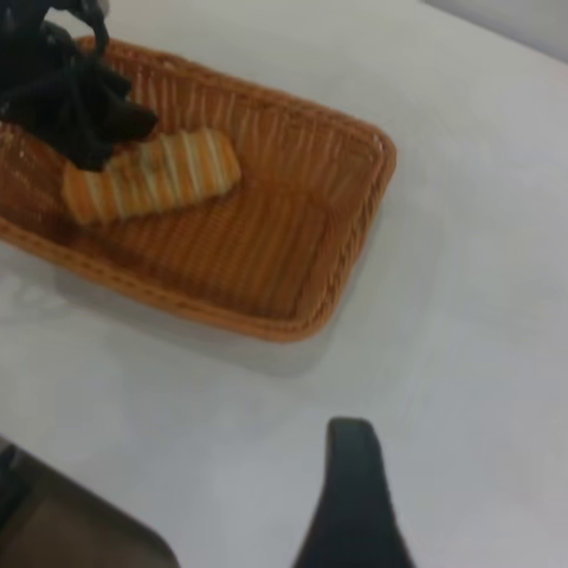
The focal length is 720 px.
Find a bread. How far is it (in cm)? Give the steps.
Location: (178, 170)
Edge pixels: (65, 199), (233, 155)
Size in the image = √((233 - 65)² + (199 - 155)²) = 174 px
Physical size ≈ 14.3 cm
Depth = focal length · physical size / size in the image = 720 · 14.3 / 174 = 59.2 cm
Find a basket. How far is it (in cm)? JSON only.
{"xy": [257, 260], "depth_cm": 59.9}
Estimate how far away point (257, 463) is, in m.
0.55
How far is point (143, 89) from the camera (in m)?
0.61
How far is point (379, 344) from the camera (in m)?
0.58
